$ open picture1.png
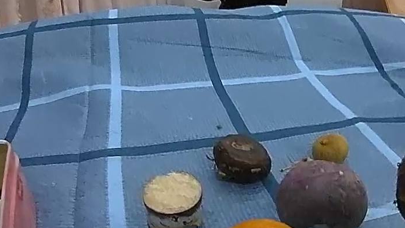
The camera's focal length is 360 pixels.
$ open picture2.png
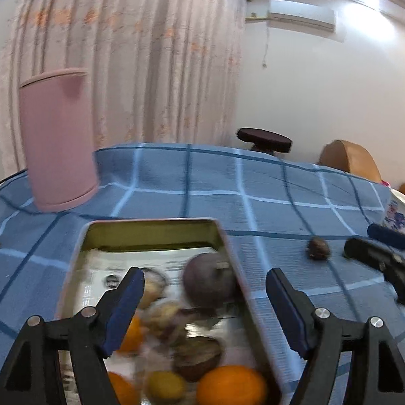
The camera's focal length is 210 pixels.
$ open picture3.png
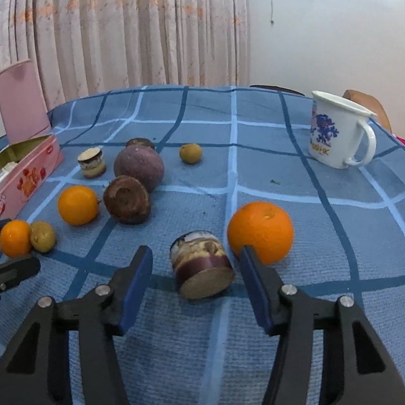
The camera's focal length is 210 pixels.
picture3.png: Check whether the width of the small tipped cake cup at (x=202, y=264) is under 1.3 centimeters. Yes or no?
no
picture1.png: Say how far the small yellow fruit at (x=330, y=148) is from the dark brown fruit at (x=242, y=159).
Somewhere around 6.7 centimeters.
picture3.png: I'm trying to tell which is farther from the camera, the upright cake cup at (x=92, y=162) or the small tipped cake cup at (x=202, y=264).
I'd go with the upright cake cup.
